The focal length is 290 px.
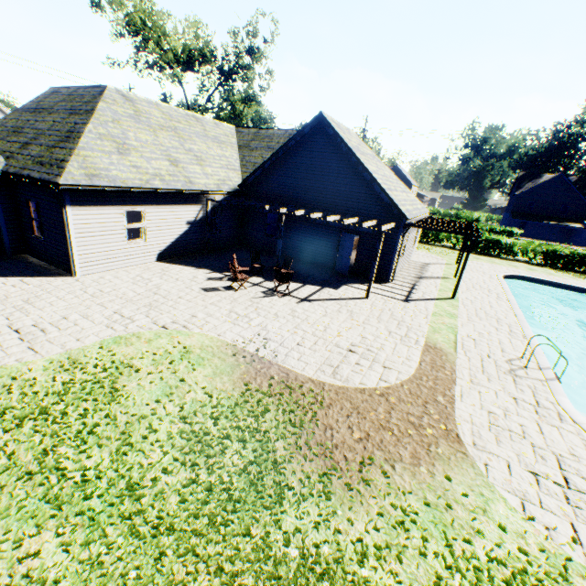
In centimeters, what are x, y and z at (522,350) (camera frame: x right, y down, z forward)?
(798, 199, 1020)

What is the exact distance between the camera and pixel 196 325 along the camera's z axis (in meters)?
9.07

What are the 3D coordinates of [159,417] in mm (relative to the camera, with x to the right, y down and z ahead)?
(-2542, 2384, 5590)

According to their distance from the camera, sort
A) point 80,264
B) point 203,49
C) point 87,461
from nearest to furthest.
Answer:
point 87,461
point 80,264
point 203,49

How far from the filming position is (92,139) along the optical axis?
476 inches

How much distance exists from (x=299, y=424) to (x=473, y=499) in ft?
10.3

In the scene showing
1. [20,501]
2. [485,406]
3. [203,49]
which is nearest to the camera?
[20,501]

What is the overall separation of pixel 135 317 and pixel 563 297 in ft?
88.2

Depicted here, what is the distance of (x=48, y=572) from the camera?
11.1 ft

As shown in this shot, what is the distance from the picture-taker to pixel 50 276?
11.1 metres

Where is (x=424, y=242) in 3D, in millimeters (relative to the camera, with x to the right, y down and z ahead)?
(14182, -5485, 31625)

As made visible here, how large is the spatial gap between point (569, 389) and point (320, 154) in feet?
52.1

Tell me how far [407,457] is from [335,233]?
41.4ft

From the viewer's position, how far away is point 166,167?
14383mm

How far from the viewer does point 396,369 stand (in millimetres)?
8141

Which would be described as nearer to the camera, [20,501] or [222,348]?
[20,501]

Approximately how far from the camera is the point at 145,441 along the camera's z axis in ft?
16.7

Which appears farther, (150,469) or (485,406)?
(485,406)

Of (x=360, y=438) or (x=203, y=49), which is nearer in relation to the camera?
(x=360, y=438)

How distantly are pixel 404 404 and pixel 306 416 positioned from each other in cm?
244

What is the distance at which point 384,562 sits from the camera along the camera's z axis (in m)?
3.87

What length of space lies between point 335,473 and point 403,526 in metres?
1.18

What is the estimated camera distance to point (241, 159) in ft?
67.1
